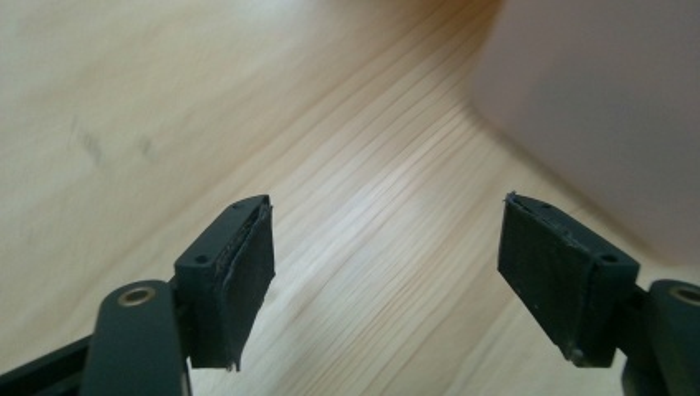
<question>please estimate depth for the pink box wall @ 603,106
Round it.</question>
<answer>About 14 cm.</answer>
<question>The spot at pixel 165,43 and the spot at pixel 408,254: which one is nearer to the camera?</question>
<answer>The spot at pixel 408,254.</answer>
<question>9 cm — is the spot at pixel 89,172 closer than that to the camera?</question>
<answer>Nope.</answer>
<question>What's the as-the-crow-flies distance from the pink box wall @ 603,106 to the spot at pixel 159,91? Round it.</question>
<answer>About 22 cm.</answer>
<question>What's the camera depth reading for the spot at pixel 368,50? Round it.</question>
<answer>About 23 cm.</answer>
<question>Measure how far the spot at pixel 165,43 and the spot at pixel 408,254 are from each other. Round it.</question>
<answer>About 19 cm.</answer>
